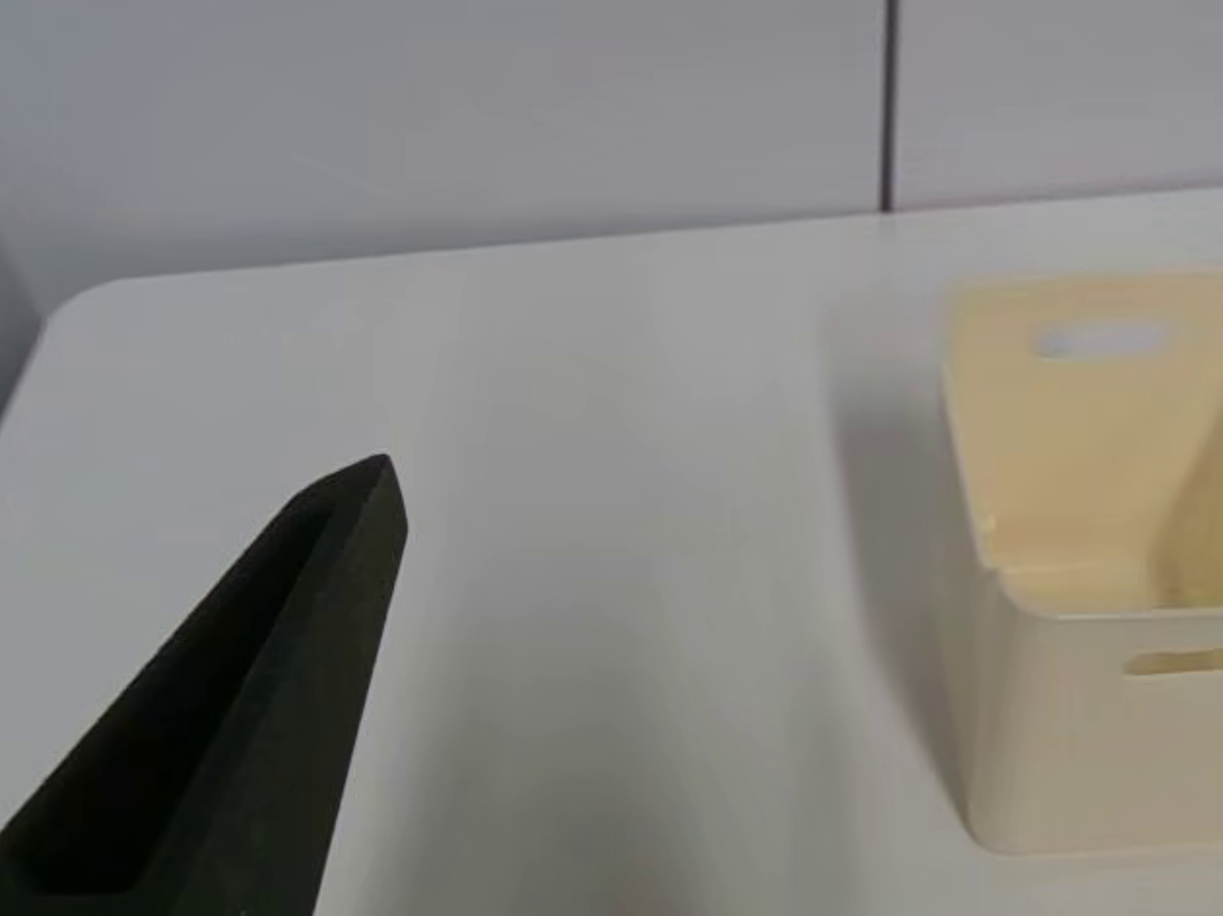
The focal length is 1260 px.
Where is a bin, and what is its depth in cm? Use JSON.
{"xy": [1161, 637], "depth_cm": 27.6}
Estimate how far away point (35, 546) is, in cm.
45.8
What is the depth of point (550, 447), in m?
0.484
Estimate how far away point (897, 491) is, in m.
0.463
